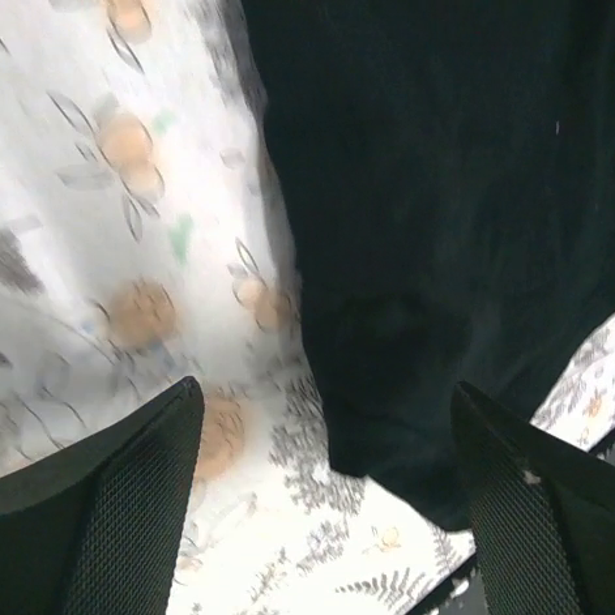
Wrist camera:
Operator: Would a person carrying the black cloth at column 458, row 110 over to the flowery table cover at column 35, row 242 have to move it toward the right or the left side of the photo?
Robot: Left
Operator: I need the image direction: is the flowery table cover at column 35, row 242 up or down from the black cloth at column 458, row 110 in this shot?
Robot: Down
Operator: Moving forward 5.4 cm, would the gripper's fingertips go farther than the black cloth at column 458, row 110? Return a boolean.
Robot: False
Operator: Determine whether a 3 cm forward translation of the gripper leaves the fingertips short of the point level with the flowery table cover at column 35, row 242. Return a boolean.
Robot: False
